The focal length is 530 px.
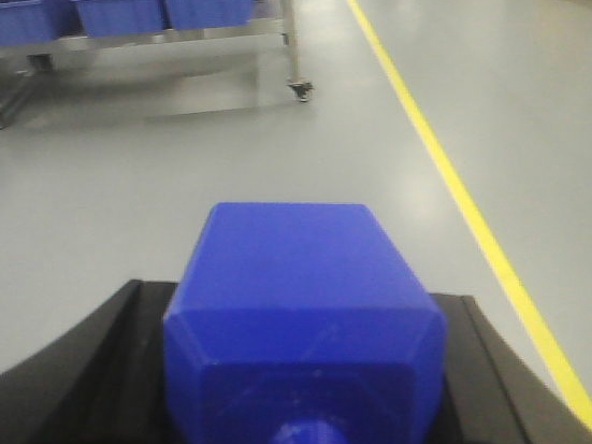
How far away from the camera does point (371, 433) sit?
8.5cm

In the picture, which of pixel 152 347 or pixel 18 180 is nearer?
pixel 152 347

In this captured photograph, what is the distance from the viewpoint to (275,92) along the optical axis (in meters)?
2.472

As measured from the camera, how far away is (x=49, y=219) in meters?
1.820

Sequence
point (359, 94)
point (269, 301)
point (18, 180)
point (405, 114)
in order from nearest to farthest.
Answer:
point (269, 301) → point (18, 180) → point (405, 114) → point (359, 94)

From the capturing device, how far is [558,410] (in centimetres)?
8.6

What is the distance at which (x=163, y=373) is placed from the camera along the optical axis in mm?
92

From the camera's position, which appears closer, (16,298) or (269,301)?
(269,301)

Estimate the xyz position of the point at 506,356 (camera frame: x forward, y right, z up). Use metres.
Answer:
(0.110, 0.043, -0.027)

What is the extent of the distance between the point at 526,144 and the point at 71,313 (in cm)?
164.0

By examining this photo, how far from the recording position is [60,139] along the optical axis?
2273 millimetres

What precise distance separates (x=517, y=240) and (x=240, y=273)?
1.617 m

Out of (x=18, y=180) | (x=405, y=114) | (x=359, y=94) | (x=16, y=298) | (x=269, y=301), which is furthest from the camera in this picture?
(x=359, y=94)

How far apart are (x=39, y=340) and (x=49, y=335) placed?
2.7 centimetres

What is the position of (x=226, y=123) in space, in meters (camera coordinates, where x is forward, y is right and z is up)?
(2.277, -0.301, 0.427)

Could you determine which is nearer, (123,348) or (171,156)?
(123,348)

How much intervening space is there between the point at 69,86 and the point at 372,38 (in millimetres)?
1625

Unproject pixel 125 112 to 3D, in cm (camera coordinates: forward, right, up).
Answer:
(242.6, -78.5, 50.4)

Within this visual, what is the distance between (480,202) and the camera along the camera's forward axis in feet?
5.669

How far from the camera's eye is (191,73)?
2724 mm

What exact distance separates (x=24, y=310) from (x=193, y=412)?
1.613m

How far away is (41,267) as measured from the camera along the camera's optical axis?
163.3 centimetres

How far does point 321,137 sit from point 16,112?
1.492 metres
